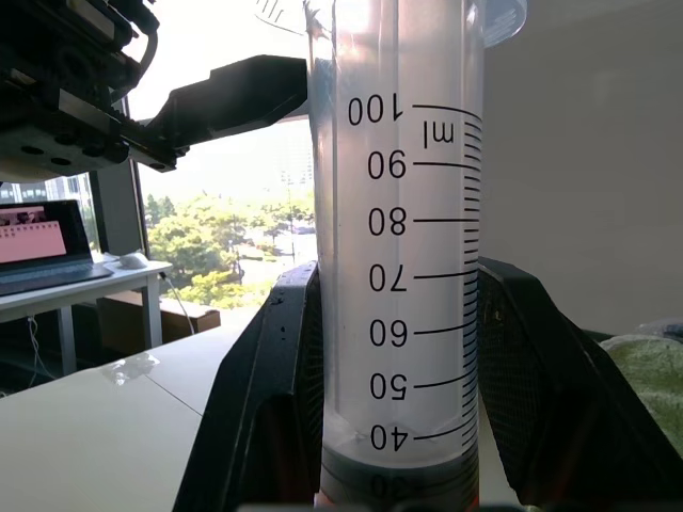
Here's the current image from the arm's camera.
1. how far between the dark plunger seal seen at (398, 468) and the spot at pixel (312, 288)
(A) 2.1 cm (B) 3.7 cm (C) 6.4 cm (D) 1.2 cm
B
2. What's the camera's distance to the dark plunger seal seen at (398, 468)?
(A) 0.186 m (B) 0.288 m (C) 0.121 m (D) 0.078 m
D
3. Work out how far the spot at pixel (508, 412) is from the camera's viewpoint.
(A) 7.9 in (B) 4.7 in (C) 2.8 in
C
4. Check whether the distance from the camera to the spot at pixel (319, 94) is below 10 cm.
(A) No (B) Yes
B
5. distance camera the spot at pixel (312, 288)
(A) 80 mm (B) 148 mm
A
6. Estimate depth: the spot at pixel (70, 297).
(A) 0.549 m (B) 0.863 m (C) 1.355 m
B
